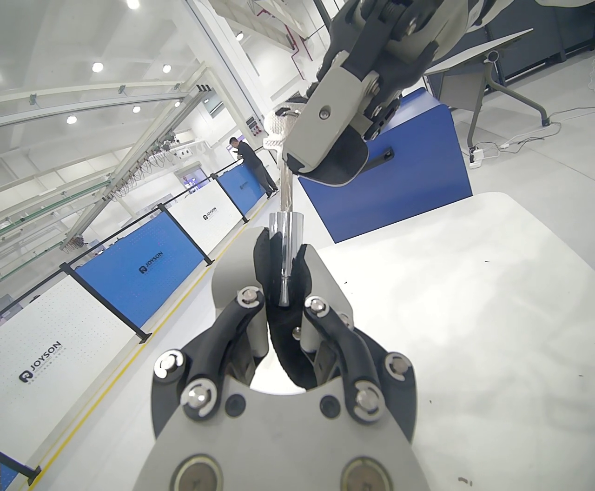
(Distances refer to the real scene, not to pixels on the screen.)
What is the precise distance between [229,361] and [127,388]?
9.307 feet

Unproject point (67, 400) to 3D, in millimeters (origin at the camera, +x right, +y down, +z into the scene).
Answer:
(-2367, 1638, 2188)

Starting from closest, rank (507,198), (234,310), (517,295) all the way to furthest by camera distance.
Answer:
(234,310), (517,295), (507,198)

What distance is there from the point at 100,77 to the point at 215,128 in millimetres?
2652

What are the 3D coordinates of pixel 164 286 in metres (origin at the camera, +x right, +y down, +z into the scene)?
(-1.999, 0.596, 3.653)

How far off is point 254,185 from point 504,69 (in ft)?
15.404

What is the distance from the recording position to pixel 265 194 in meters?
5.895

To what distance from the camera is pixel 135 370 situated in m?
2.311

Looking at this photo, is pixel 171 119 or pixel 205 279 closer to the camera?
pixel 205 279

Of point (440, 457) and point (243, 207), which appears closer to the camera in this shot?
point (440, 457)

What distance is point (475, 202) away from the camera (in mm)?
479

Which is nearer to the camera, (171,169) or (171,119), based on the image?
(171,119)

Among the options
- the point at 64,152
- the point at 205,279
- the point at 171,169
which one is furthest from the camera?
the point at 171,169

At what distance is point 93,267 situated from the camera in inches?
122.60

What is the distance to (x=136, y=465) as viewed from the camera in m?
1.212

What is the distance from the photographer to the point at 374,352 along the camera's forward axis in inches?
3.10

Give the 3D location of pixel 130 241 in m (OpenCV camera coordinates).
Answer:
(-2.478, -0.142, 3.510)

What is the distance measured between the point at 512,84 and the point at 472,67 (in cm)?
202.6

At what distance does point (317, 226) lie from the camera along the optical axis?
251.0 centimetres

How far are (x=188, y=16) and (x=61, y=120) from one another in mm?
2891

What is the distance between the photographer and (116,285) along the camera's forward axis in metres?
3.232

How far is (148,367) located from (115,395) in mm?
383

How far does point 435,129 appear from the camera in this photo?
0.489m
